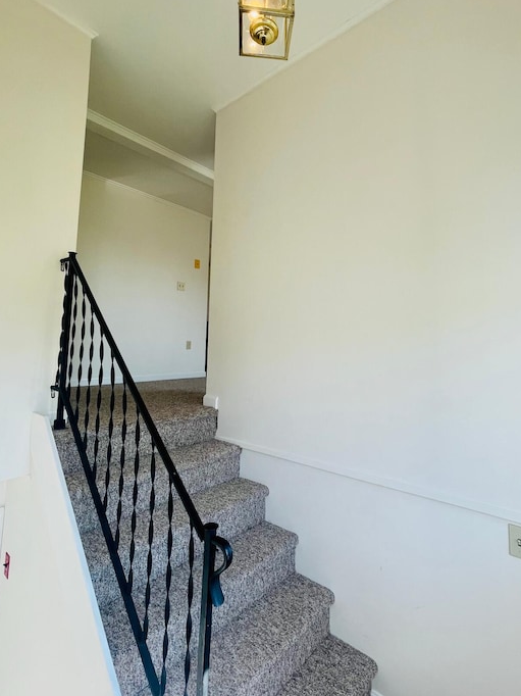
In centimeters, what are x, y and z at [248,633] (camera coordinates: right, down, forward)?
(-4, 129, 185)

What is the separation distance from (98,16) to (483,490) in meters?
3.17

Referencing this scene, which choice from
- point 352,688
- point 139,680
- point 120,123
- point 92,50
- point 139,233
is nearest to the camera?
point 139,680

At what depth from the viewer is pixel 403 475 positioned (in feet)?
5.80

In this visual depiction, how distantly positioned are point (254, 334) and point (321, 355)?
23.0 inches

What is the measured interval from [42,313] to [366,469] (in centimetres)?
191

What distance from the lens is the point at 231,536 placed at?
2.26 metres

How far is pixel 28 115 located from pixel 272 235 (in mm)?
1487

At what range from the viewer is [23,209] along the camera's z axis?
2035 mm

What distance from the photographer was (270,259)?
7.96 feet

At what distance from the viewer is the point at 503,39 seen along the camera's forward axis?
1.42 meters

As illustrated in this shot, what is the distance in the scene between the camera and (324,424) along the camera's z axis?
2093 millimetres

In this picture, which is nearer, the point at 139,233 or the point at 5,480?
the point at 5,480

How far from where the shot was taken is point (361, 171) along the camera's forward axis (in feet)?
6.28

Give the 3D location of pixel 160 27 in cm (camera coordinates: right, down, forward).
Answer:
(-59, -192, 213)

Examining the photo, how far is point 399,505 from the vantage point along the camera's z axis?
1.79 metres

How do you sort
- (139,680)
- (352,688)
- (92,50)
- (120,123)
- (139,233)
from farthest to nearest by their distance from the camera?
1. (139,233)
2. (120,123)
3. (92,50)
4. (352,688)
5. (139,680)

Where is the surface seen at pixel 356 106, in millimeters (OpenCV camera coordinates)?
(535, -1342, 1940)

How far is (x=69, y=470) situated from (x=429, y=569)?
71.9 inches

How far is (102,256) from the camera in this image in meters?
4.32

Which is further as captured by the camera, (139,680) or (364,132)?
(364,132)

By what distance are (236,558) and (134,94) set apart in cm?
321

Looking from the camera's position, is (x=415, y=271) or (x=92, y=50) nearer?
(x=415, y=271)
